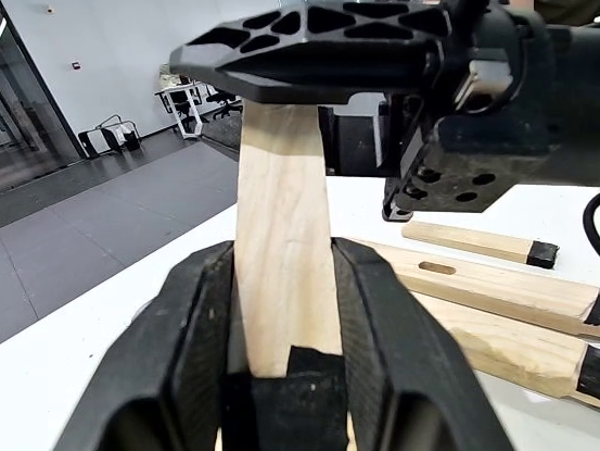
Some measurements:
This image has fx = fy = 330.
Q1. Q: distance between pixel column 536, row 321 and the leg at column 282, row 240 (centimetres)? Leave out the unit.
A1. 25.7

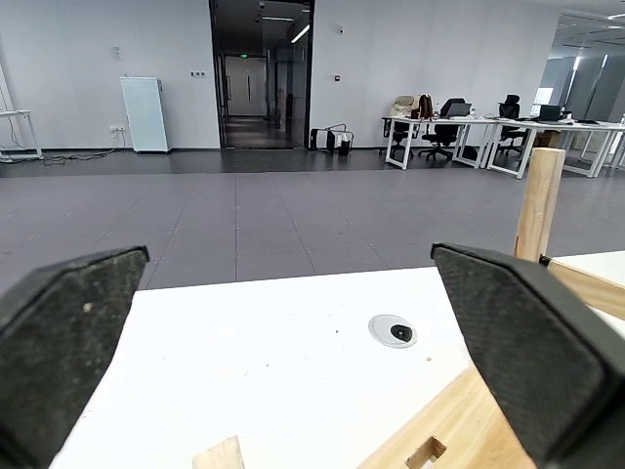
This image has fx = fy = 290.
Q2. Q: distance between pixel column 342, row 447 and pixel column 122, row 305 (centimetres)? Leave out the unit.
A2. 24.7

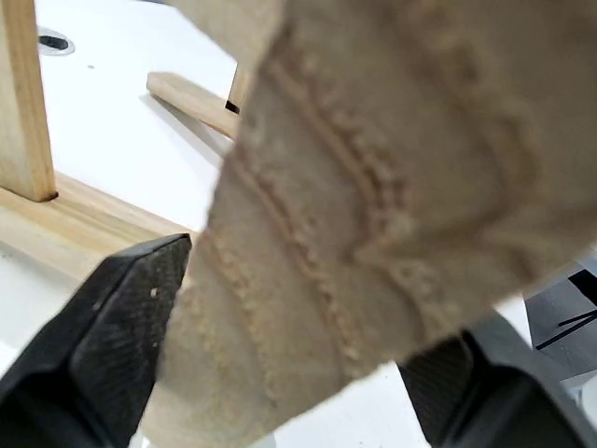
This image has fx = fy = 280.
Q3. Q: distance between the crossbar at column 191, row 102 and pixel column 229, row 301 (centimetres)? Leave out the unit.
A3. 28.1

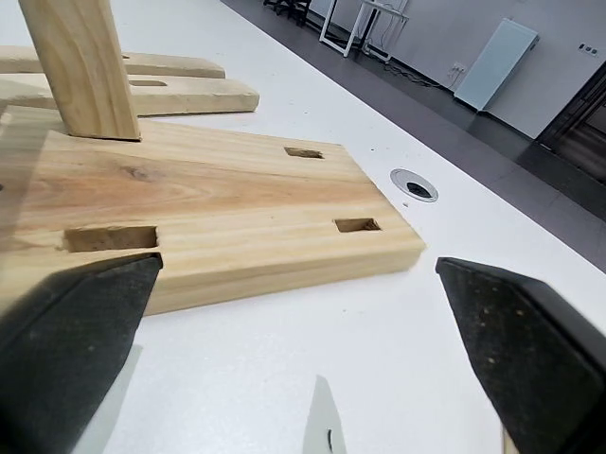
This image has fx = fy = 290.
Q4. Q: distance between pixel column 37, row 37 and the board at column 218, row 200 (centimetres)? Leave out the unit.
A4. 10.8

